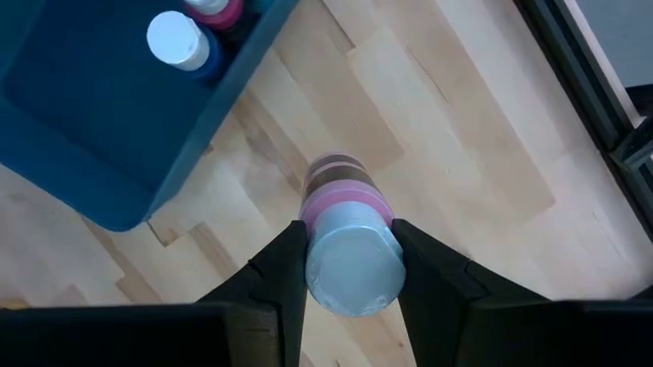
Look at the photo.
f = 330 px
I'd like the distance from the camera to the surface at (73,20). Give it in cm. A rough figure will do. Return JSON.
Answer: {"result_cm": 27}
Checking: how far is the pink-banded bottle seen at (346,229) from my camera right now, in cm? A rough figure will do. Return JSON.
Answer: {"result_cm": 8}
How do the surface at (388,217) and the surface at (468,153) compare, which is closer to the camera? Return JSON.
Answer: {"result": "surface at (388,217)"}
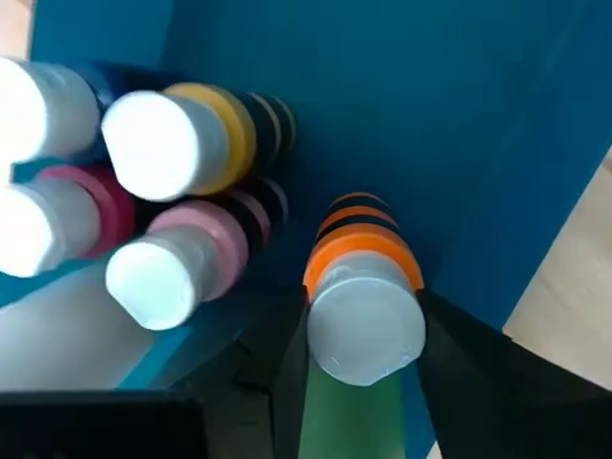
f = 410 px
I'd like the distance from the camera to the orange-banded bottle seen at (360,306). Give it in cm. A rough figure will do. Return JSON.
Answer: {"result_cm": 9}
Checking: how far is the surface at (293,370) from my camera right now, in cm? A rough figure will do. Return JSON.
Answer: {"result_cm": 8}
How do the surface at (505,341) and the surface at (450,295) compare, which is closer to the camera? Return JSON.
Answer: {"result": "surface at (505,341)"}
